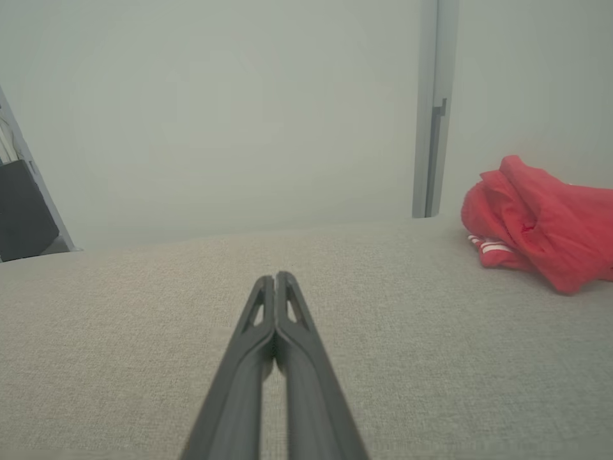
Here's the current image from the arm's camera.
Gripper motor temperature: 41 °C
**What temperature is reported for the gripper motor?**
41 °C.

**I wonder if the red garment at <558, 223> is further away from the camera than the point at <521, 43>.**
no

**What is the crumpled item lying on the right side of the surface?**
It is a piece of fabric that appears to be a garment.

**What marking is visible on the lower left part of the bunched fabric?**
White stripes.

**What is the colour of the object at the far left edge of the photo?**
The object at the far left edge is black.

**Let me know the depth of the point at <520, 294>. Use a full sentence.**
The scene depth at the point at <520, 294> is 11.5 inches.

